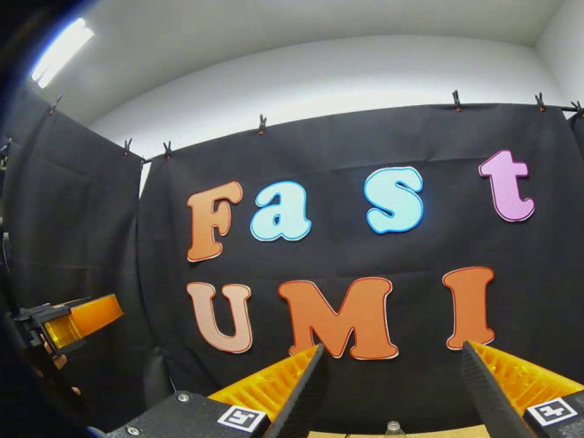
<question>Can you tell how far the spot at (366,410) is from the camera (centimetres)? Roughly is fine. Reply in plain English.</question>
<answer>From where the picture was taken, the spot at (366,410) is about 71 centimetres away.</answer>
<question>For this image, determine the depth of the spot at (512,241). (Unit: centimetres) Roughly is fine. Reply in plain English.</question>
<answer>The spot at (512,241) has a depth from the camera of 67 centimetres.</answer>
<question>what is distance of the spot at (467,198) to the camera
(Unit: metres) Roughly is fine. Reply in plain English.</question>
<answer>The camera is separated from the spot at (467,198) by 0.76 metres.</answer>
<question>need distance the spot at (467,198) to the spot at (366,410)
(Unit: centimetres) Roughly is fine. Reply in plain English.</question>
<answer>The direct distance between the spot at (467,198) and the spot at (366,410) works out to 91 centimetres.</answer>
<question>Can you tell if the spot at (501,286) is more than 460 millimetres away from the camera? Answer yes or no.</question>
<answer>Yes.</answer>
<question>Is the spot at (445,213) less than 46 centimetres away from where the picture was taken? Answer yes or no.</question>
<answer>No.</answer>
